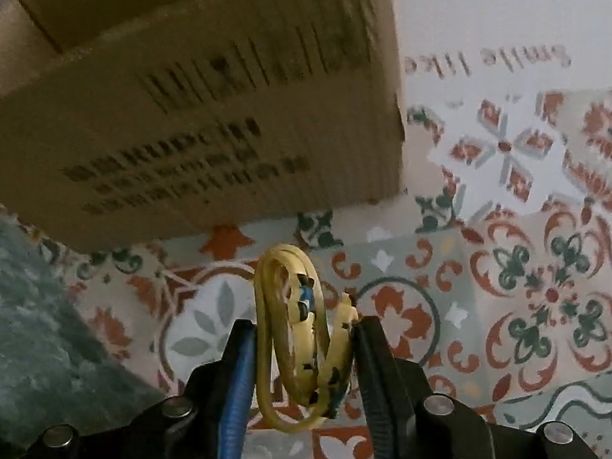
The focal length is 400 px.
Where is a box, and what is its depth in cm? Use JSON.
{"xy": [195, 103], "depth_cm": 14.9}
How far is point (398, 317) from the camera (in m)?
0.208
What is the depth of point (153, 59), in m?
0.126
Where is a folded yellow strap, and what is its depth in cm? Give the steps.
Pixel: (300, 339)
Endpoints: (257, 339), (353, 336)
Span in the image = √((353 - 257)² + (339 - 336)²) = 96 px
True span ≈ 2.8 cm
Distance = focal length · true span / span in the image = 400 · 2.8 / 96 = 11.7 cm
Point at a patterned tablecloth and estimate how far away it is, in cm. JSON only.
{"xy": [594, 300], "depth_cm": 18.3}
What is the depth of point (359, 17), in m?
0.120
